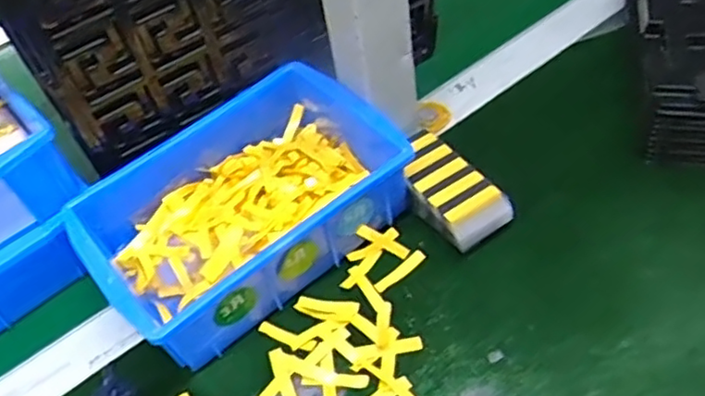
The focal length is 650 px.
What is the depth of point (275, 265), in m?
0.40
